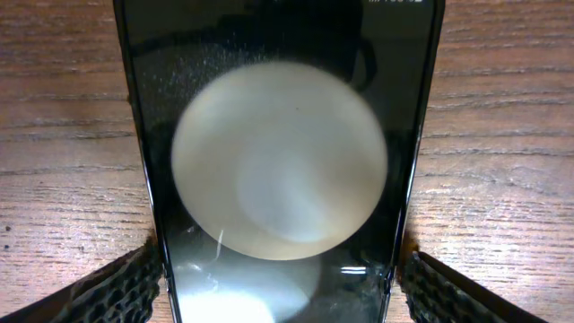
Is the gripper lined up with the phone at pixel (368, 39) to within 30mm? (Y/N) N
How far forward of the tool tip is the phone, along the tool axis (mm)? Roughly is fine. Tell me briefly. Approximately 5mm.
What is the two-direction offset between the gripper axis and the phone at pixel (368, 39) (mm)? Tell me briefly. You'd move 20mm right and 68mm up.
